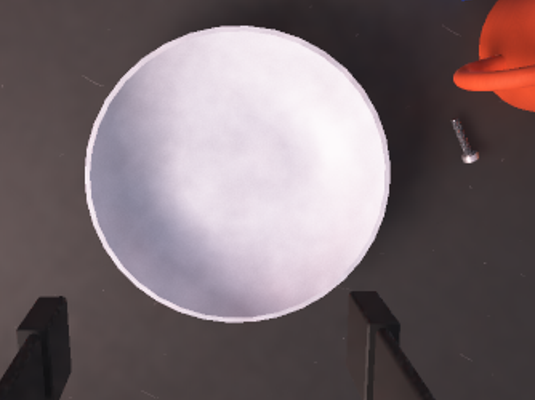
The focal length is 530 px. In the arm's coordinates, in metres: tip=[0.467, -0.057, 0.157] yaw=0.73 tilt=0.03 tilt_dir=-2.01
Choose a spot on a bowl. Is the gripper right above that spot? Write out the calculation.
Bowl: pixel (237, 173)
Where the gripper would land: (212, 178)
Offset right in the picture: about 0.017 m
Offset up in the picture: about 0.004 m
Picture right, in the arm's axes = (cos(yaw), sin(yaw)) = (cos(0.73), sin(0.73)) = (0.745, 0.667)
Picture up, in the arm's axes = (-sin(yaw), cos(yaw)) = (-0.667, 0.745)
Move = offset right * picture right + offset up * picture up = 0.017 * (0.745, 0.667) + 0.004 * (-0.667, 0.745) = (0.010, 0.014) m
New position = tip + move = (0.467, -0.057) + (0.010, 0.014) = (0.477, -0.043) m
Distance to move = sqrt(0.010^2 + 0.014^2) = 0.017 m
Lined up (within 0.02 m)? 0.017 < 0.02, so yes
